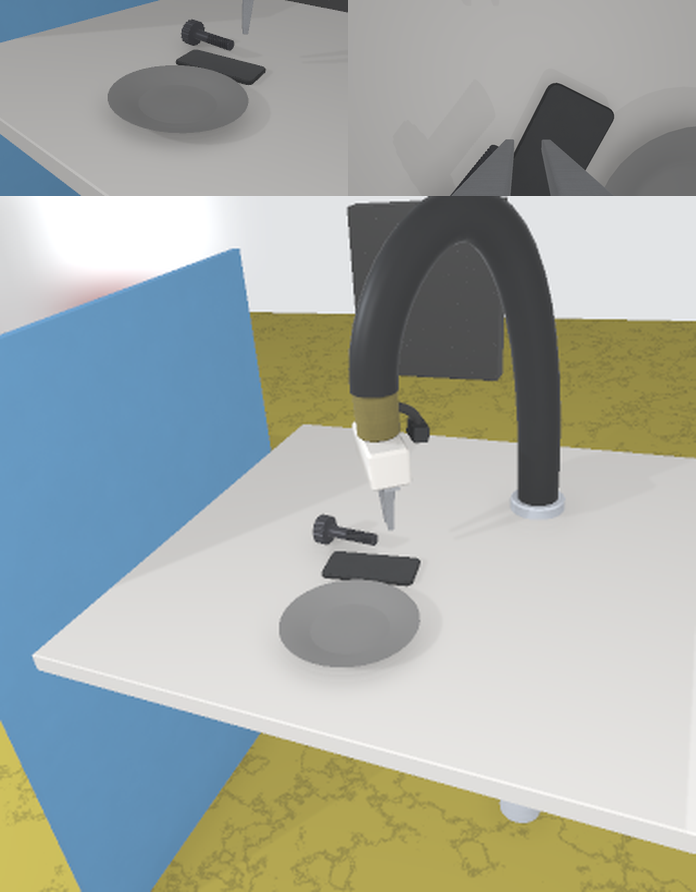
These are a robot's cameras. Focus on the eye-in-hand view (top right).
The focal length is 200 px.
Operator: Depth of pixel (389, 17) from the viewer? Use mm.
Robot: 186
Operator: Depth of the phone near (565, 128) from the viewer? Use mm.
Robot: 191
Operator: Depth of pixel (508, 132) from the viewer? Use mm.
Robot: 200
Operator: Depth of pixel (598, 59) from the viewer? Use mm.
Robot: 191
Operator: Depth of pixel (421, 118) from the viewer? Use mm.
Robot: 198
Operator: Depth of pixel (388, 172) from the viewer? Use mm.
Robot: 205
